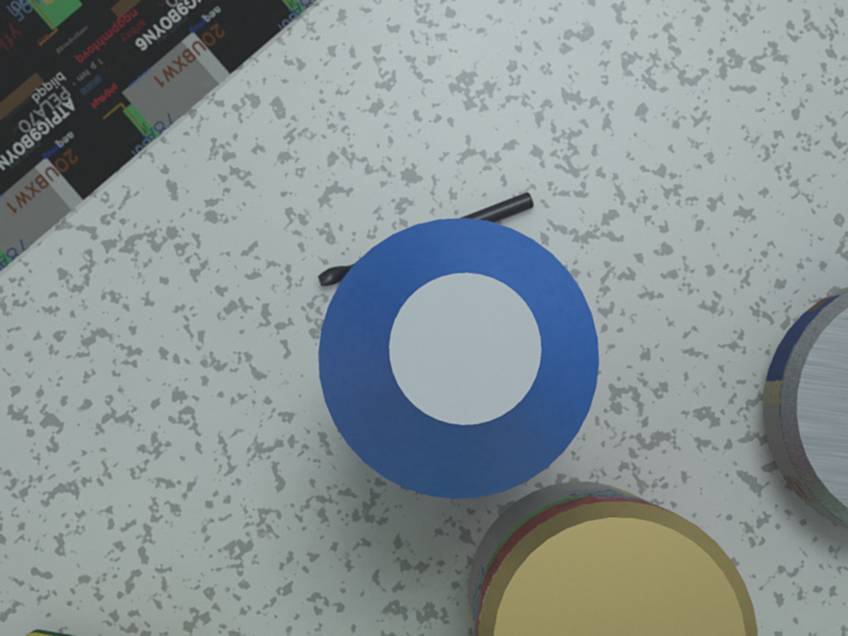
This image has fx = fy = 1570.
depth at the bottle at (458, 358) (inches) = 12.2
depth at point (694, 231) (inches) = 20.7
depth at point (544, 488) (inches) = 20.2
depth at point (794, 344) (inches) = 19.5
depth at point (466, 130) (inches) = 20.8
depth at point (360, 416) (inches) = 14.2
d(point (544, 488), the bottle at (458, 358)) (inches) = 8.3
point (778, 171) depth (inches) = 20.7
